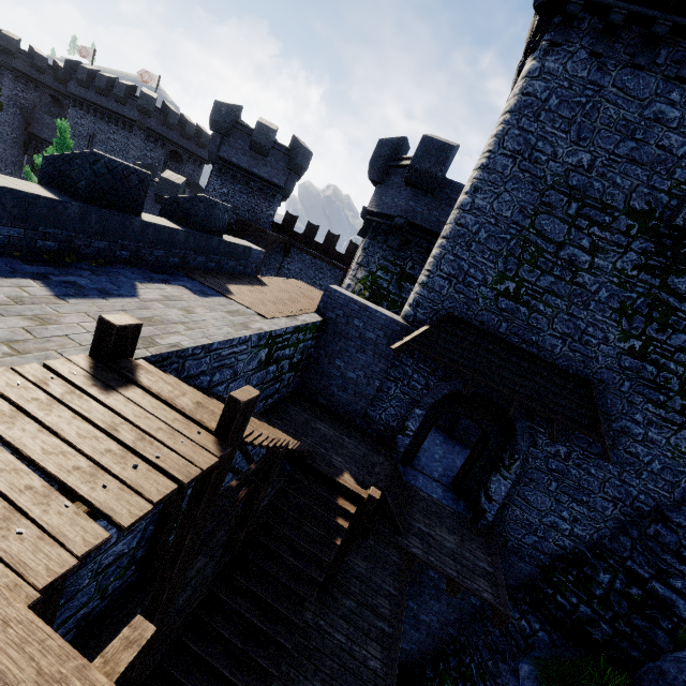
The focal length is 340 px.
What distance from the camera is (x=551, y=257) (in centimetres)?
947

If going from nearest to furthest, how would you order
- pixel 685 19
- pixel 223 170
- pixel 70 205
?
pixel 70 205 < pixel 685 19 < pixel 223 170

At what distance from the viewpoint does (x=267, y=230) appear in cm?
2422

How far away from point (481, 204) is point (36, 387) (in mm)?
10435

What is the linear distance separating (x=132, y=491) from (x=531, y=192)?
1093 cm

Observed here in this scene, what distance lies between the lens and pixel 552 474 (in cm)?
1022

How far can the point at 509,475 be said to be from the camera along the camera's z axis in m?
10.3

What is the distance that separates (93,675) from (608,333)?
455 inches

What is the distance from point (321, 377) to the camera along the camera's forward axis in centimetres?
1180

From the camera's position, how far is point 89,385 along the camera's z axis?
331cm

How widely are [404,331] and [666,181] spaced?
7471mm

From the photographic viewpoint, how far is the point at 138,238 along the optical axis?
769 centimetres

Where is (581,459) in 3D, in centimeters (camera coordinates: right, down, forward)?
(691, 337, 994)

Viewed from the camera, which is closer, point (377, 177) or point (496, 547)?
point (496, 547)

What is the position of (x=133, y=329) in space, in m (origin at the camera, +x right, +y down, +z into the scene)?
(-2.35, -0.15, 3.84)

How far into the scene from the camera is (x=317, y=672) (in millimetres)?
7422

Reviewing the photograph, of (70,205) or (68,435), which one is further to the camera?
(70,205)

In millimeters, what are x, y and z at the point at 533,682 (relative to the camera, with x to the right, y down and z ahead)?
(4537, 8090, 8180)

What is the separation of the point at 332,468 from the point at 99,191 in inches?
315

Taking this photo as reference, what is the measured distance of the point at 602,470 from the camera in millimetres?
9820

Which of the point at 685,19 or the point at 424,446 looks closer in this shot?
the point at 685,19

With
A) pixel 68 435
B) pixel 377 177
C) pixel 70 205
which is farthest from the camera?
pixel 377 177

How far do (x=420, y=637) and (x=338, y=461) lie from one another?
321 inches
